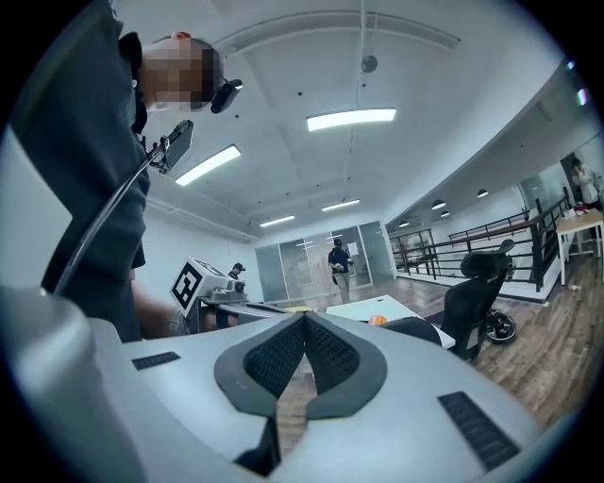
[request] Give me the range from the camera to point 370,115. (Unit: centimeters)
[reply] roughly 133.3cm
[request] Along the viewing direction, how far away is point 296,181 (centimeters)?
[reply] roughly 388.4cm
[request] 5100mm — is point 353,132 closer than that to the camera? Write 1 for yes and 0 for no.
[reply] 1
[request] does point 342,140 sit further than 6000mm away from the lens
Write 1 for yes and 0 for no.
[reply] 0
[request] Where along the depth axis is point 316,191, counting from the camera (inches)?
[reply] roughly 181.5in
